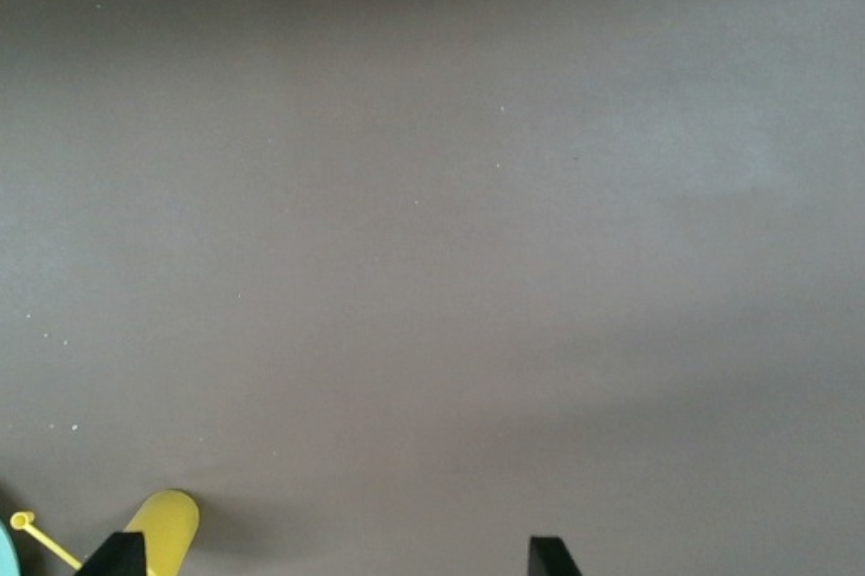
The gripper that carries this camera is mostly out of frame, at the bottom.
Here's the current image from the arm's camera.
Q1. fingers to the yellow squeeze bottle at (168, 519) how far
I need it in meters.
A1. 0.358

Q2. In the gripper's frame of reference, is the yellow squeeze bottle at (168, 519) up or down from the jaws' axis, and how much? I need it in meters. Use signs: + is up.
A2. -0.127

